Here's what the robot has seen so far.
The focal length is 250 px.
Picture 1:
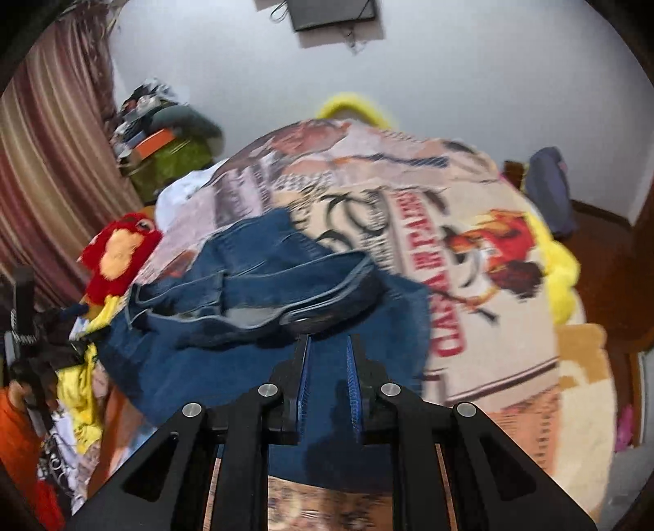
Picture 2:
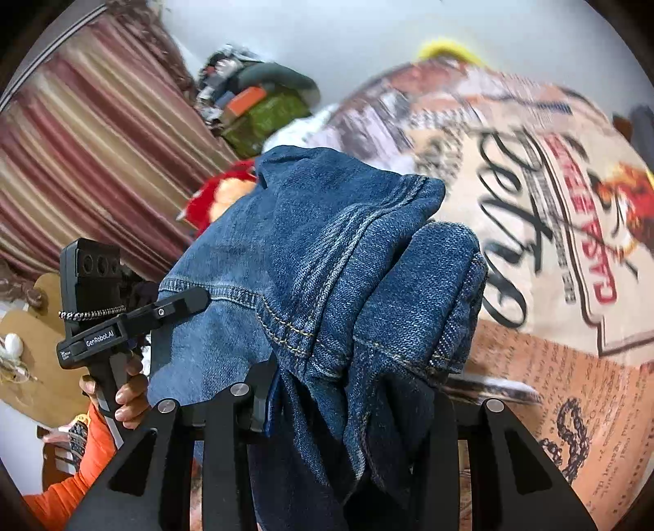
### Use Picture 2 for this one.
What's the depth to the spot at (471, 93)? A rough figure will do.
34 cm

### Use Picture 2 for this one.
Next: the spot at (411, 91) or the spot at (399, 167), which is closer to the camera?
the spot at (399, 167)

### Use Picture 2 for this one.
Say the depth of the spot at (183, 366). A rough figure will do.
14 cm

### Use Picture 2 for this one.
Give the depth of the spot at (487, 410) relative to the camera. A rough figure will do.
6 cm

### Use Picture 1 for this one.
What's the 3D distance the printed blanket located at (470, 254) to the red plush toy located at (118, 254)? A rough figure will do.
77 cm

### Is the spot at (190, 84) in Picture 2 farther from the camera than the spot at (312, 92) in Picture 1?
yes

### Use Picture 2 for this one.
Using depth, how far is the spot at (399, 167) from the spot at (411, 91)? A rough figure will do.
27 cm

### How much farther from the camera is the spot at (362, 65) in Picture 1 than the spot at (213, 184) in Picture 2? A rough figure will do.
25 cm

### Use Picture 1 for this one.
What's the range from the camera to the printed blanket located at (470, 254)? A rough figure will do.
29 cm

